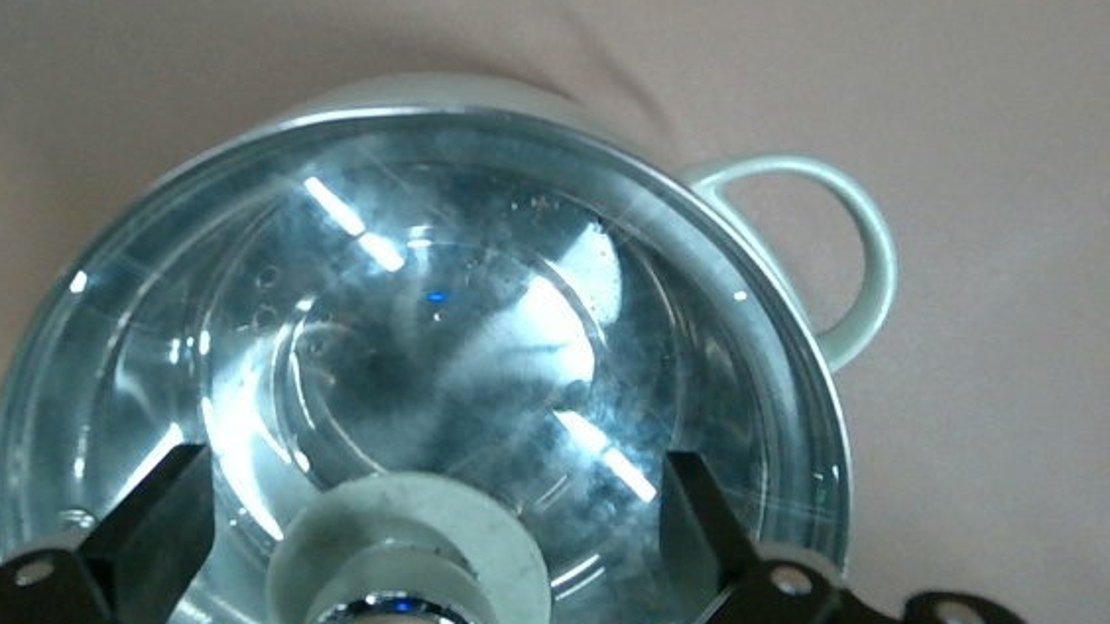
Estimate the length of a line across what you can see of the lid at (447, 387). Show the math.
Real span ≈ 21.8 cm
Opposite edges: (5, 385), (832, 390)
Span in pixels = √((832 - 5)² + (390 - 385)²) = 827 px
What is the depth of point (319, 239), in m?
0.225
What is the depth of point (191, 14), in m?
0.318
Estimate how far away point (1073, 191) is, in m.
0.343
